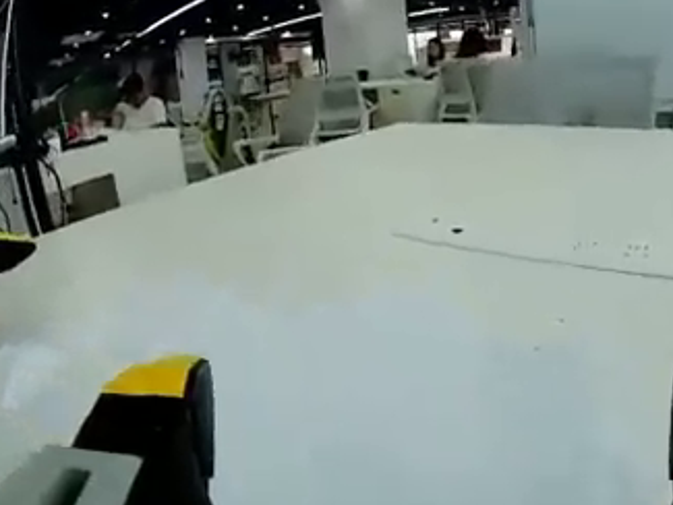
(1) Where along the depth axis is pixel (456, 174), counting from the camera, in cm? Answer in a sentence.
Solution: From the viewpoint of this photo, pixel (456, 174) is 56.0 cm away.
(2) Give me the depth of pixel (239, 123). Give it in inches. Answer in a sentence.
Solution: Relative to the camera, pixel (239, 123) sits at a depth of 102.0 in.
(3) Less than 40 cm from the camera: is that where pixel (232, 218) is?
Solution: no
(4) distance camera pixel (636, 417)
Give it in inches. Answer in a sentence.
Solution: The range from the camera to pixel (636, 417) is 5.8 in.
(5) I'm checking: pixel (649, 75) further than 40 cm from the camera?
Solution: yes
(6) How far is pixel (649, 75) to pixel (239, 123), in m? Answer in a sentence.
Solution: From pixel (649, 75) to pixel (239, 123) it is 2.330 m.
